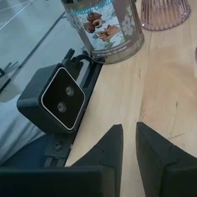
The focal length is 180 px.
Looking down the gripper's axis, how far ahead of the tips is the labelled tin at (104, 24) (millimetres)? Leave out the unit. 106
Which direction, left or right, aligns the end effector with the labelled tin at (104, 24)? left
